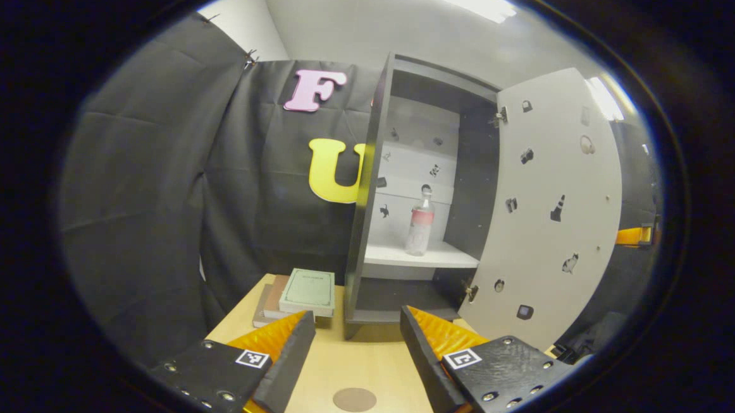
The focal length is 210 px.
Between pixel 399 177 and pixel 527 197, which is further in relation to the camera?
pixel 399 177

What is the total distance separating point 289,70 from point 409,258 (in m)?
1.257

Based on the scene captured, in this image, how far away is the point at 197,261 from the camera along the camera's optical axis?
679 millimetres

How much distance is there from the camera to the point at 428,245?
27.50 inches

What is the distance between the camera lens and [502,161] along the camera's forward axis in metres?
0.495

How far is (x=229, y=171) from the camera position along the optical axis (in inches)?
31.72

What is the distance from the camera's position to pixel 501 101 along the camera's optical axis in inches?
18.13

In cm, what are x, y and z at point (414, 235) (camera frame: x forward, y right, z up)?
(56.6, 13.7, -9.6)

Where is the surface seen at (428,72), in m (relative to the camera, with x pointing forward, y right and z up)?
(0.453, 0.187, 0.451)

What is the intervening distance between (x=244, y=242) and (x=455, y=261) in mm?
931

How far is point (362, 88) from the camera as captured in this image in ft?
3.184

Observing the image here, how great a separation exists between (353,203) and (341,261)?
0.329 m

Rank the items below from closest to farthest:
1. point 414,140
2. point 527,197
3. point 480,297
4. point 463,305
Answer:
point 527,197
point 480,297
point 463,305
point 414,140

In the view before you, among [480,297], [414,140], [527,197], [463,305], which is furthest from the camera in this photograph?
[414,140]

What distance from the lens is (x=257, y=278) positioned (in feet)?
2.889

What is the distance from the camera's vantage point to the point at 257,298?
66.3 cm

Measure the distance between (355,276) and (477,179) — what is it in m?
0.546

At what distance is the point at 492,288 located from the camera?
0.434m

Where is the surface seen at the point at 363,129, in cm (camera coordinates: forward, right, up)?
(95.8, -1.7, 44.4)

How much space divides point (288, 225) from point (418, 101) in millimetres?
870

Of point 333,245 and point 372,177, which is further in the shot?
point 333,245

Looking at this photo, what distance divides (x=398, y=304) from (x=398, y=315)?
7.2cm

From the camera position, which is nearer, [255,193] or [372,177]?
[372,177]
